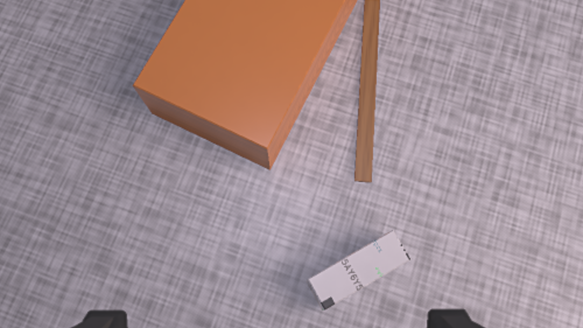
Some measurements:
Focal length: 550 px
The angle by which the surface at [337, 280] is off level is 0 degrees.
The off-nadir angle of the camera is 15 degrees.
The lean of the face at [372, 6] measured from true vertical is 90 degrees.
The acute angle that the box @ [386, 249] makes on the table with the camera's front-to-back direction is 60 degrees.
